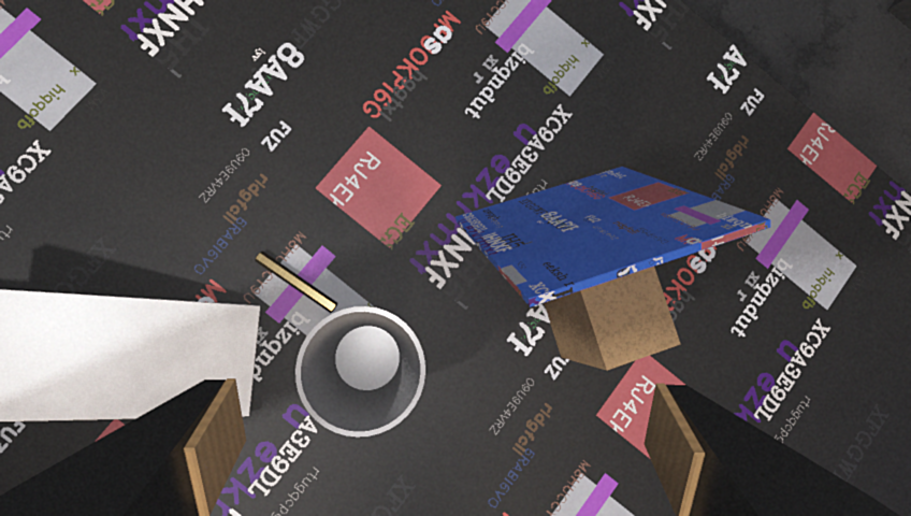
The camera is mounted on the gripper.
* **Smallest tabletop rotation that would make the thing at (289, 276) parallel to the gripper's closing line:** 34°
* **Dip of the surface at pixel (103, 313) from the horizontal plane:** 20°
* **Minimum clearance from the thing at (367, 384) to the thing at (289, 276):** 17 mm
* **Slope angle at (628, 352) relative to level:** 0°
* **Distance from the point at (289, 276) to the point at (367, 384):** 103 mm
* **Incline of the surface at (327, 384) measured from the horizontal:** 83°
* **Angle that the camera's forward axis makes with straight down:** 8°
